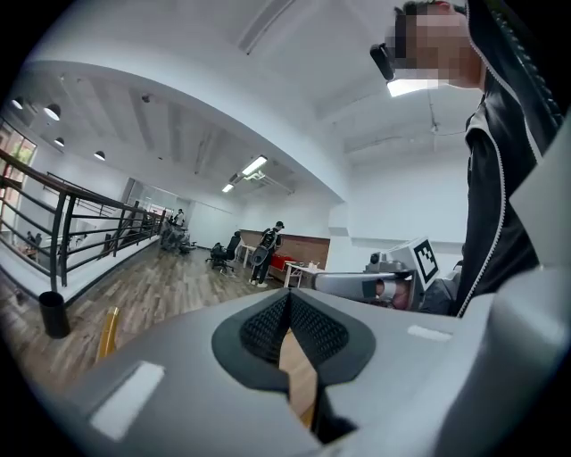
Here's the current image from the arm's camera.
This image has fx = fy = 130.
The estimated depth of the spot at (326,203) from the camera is 3.17 m.
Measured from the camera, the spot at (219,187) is 5.64 m away.
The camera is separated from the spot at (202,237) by 5.17 m.
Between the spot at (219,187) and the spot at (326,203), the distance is 4.84 m.
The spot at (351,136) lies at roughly 2.19 m from the camera.
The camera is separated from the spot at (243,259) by 5.30 m.
